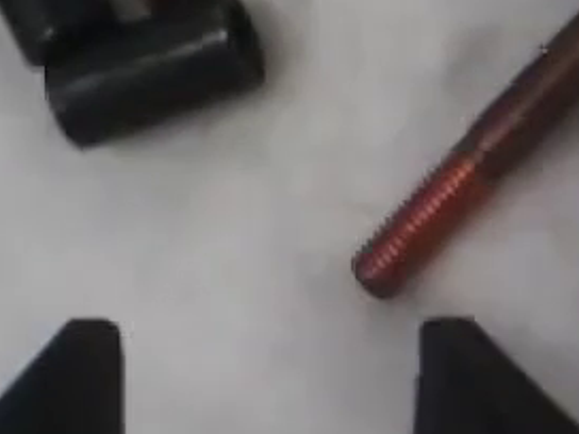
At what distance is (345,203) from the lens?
177mm

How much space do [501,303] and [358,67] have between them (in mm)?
45

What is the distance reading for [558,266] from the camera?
169mm

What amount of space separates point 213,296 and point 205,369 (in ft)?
0.041

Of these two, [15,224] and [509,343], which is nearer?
[509,343]

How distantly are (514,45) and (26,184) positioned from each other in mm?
91

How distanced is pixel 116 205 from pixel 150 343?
2.5 centimetres

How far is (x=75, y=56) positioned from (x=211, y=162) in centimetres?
3.0

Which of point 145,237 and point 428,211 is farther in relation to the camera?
point 145,237

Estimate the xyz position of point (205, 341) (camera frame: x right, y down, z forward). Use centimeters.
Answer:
(-1.5, 2.1, 18.5)

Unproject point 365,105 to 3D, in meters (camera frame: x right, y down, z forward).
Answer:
(0.013, -0.019, 0.176)

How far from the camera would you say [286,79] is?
0.587ft

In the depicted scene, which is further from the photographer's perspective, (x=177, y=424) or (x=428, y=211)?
(x=177, y=424)

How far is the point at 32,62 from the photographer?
0.583ft

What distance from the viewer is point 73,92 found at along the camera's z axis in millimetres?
173

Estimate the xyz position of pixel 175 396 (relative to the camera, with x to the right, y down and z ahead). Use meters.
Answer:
(-0.020, 0.031, 0.187)

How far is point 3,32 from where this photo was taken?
0.629ft

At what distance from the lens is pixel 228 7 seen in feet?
0.547

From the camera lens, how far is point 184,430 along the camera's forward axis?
186 millimetres

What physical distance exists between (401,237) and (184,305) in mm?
42

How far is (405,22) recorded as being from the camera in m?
0.173
